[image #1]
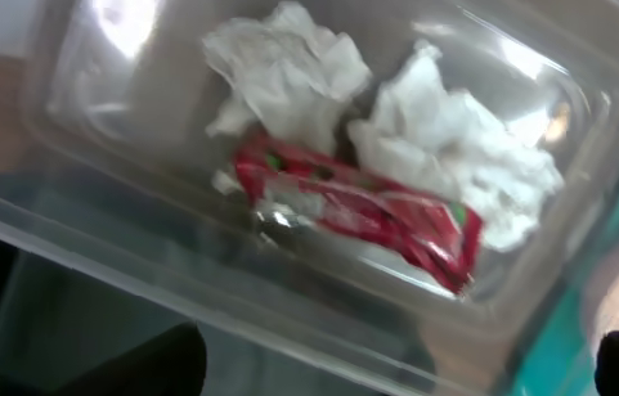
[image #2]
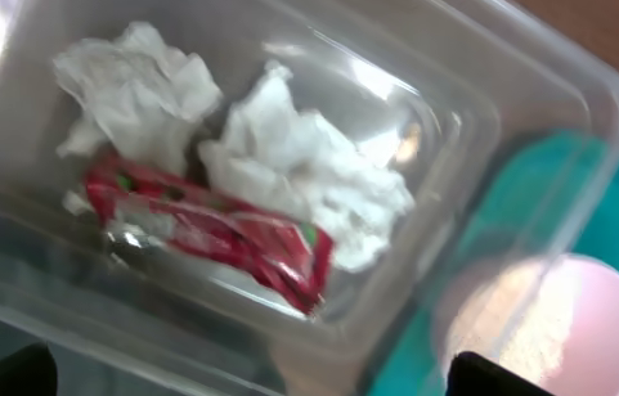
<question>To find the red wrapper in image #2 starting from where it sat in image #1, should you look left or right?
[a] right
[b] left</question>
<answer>b</answer>
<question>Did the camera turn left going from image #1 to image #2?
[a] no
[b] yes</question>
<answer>a</answer>
